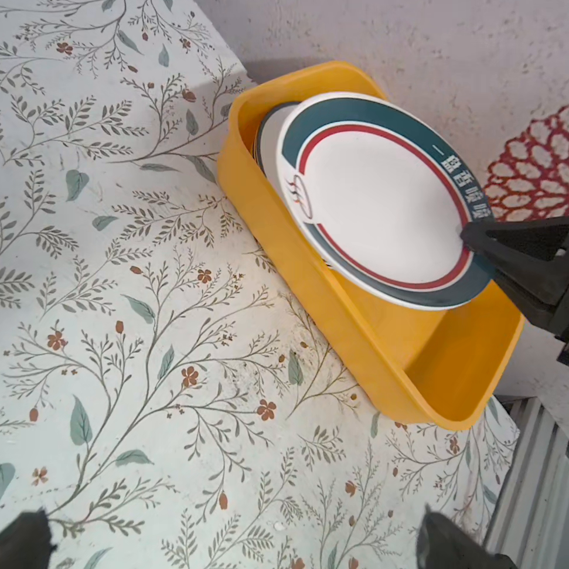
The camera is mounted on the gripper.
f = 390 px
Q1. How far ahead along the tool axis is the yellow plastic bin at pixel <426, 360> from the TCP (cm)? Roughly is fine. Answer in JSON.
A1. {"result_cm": 31}

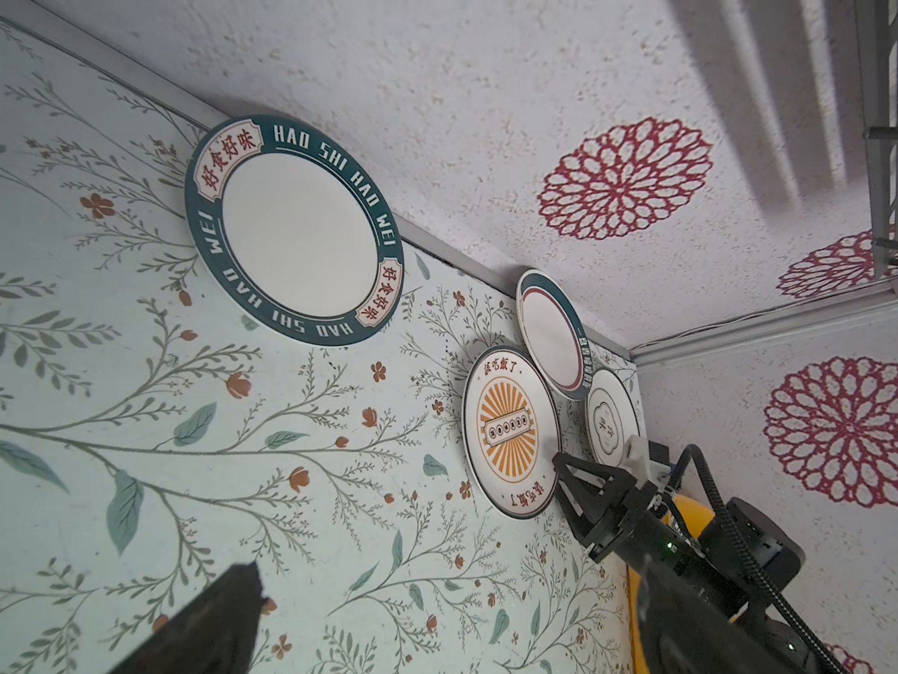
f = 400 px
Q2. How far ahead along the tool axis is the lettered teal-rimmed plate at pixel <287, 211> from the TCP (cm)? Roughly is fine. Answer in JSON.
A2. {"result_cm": 28}

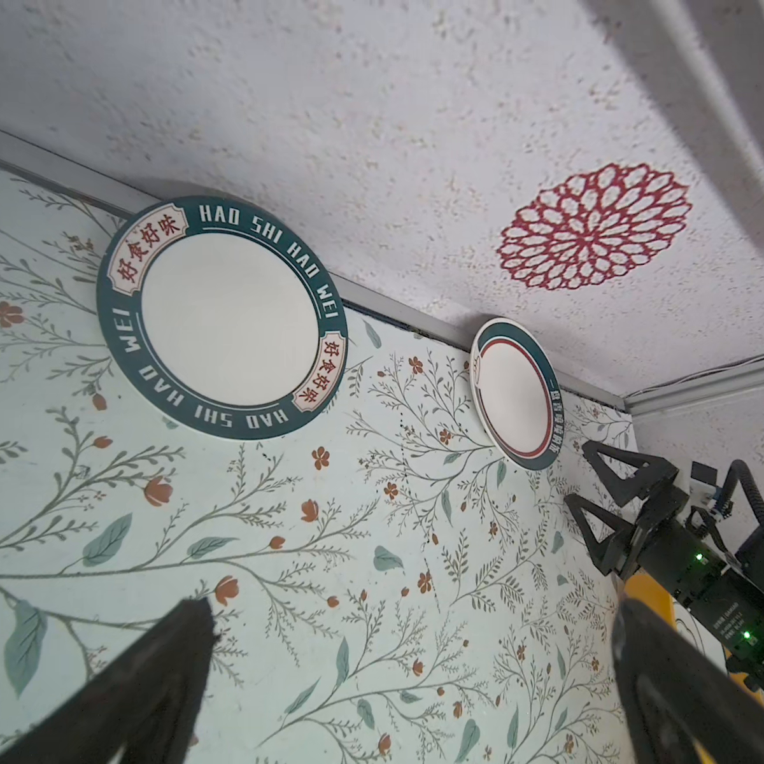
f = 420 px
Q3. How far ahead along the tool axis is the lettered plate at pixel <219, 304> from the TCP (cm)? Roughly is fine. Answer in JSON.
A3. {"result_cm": 26}

